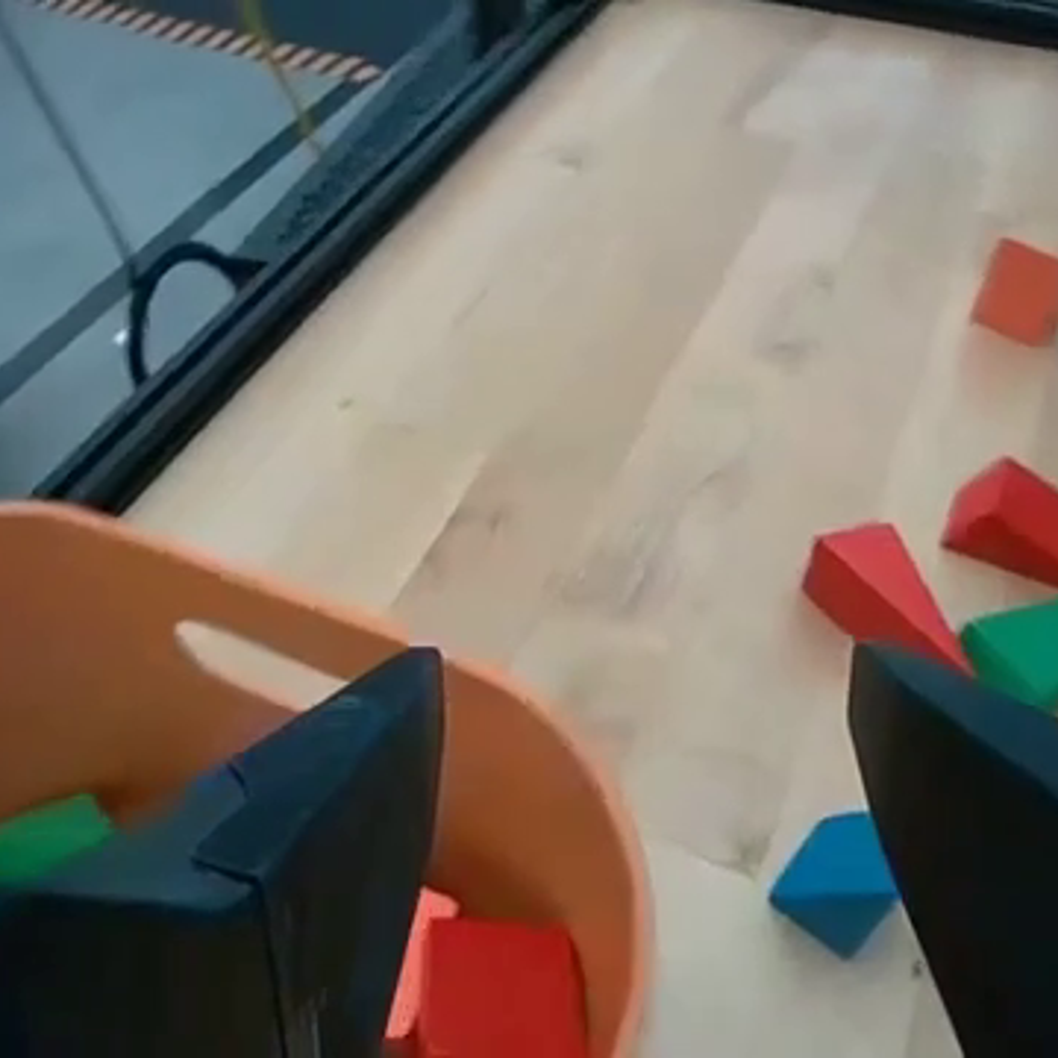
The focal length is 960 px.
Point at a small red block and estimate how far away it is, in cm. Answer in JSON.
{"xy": [1024, 527], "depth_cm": 31.7}
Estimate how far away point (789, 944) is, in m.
0.254
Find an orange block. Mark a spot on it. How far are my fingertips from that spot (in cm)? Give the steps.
Where the fingertips would meet: at (645, 705), depth: about 11.0 cm
Orange block: at (1024, 298), depth: about 38.8 cm
Forward = object depth - fingertip depth = 38.8 - 11.0 = 27.8 cm
Right of the fingertips: about 18.1 cm
Down from the fingertips: about -11.8 cm
Total distance = sqrt(forward^2 + right^2 + down^2) = sqrt(27.8^2 + 18.1^2 + (-11.8)^2) = 35.2 cm
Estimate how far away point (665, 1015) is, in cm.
24.4
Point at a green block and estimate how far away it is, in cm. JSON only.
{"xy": [1050, 650], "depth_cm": 28.8}
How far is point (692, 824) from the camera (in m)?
0.275
